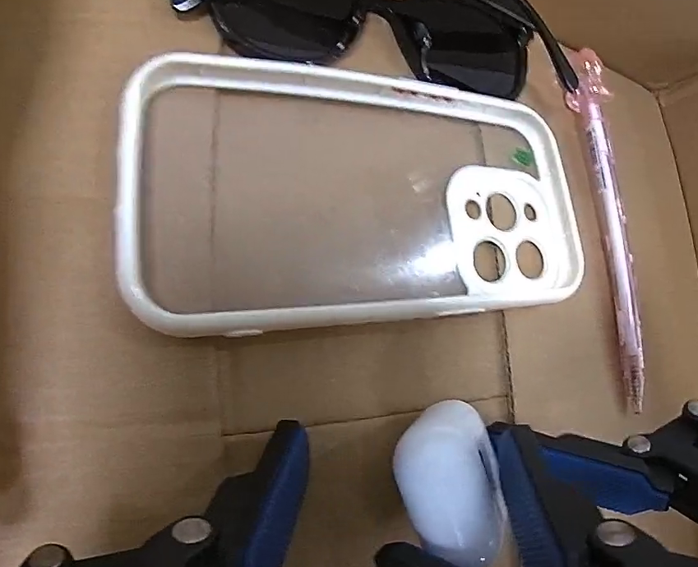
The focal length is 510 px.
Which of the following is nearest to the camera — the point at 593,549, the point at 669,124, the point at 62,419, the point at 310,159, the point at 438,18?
the point at 593,549

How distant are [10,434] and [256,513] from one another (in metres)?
0.065

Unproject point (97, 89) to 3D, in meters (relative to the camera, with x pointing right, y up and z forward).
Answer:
(-0.071, 0.054, 0.121)

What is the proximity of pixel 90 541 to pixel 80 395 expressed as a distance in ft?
0.116

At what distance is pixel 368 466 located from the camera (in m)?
0.135

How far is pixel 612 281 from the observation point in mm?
194

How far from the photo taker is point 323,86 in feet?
0.490

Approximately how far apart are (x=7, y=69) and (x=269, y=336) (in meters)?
0.109

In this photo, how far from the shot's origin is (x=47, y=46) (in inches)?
4.57

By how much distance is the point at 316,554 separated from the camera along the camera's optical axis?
123mm

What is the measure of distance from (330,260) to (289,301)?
0.017 meters

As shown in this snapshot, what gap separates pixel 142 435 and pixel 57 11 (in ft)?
0.408

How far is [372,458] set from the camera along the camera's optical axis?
0.136 m

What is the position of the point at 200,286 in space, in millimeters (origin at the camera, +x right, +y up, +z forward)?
(-38, -1, 125)

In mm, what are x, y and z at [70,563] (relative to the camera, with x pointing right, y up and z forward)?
(-48, -46, 66)

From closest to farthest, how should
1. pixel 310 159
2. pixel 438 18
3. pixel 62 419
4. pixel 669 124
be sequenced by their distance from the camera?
pixel 62 419 → pixel 310 159 → pixel 438 18 → pixel 669 124

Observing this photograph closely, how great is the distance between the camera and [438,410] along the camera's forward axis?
126 millimetres

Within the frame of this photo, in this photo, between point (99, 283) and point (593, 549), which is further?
point (99, 283)

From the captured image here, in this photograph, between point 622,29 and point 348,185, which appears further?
point 622,29

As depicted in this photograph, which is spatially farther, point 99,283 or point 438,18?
point 438,18

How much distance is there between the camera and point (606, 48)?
0.223 meters

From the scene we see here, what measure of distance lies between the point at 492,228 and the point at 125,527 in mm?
144

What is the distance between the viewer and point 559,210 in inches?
7.05
